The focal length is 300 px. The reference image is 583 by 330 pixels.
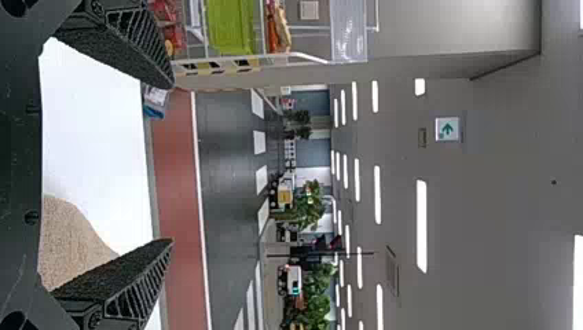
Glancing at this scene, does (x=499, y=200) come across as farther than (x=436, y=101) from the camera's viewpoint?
No

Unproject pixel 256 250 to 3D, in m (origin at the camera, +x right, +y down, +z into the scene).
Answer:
(-0.751, 1.859, 6.344)

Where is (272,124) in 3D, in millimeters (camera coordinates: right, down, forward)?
(-648, -1361, 10322)

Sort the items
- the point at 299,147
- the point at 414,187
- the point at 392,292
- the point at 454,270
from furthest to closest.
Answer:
the point at 299,147, the point at 392,292, the point at 414,187, the point at 454,270

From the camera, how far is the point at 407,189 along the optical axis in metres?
4.71

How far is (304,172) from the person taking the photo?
10990mm

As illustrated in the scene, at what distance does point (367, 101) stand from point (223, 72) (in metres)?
5.63

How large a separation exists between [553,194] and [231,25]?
2240 millimetres

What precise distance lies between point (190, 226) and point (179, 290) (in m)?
0.58

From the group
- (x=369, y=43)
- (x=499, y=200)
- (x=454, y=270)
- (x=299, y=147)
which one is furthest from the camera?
(x=299, y=147)

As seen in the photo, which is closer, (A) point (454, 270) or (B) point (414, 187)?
(A) point (454, 270)

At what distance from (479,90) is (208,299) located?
11.233 feet

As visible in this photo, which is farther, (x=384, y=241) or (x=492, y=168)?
(x=384, y=241)

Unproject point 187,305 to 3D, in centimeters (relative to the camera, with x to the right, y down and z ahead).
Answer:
(-93.6, 128.1, 266.4)

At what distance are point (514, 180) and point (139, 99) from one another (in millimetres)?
2677

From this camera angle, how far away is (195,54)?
2046 millimetres

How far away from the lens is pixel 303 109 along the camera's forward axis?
10.85 meters

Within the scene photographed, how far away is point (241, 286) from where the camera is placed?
4756 millimetres

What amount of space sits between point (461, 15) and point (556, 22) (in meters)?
0.55

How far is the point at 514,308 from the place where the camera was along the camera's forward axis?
2343 millimetres

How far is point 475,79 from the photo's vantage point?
9.017ft

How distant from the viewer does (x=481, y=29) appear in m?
1.98

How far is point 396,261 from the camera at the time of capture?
536.9cm
